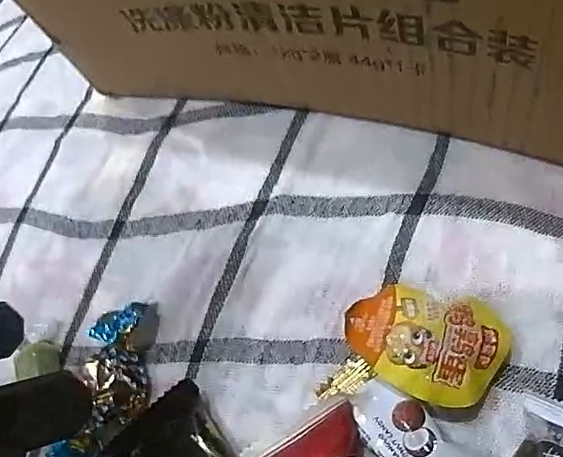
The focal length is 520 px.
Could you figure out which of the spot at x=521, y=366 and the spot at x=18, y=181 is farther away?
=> spot at x=18, y=181
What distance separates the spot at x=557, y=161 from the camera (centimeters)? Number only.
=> 16.2
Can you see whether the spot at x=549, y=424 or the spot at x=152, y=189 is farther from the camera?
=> spot at x=152, y=189
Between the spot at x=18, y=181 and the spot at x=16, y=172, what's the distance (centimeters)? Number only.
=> 0.7
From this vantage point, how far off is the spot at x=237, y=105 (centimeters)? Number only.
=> 21.3
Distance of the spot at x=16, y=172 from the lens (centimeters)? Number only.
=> 24.2
